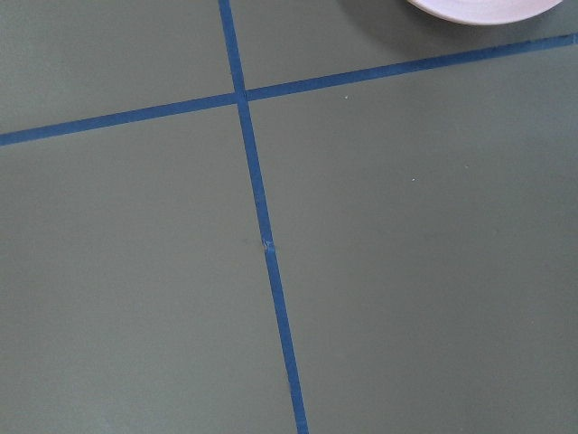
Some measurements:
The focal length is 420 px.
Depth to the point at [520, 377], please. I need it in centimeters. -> 38.9 cm.
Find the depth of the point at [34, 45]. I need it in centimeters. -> 36.7 cm.
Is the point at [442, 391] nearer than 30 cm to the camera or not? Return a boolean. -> False
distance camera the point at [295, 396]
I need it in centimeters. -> 38.4 cm.
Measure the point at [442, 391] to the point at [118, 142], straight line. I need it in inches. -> 14.6 in.
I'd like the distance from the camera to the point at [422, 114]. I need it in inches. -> 14.9 in.
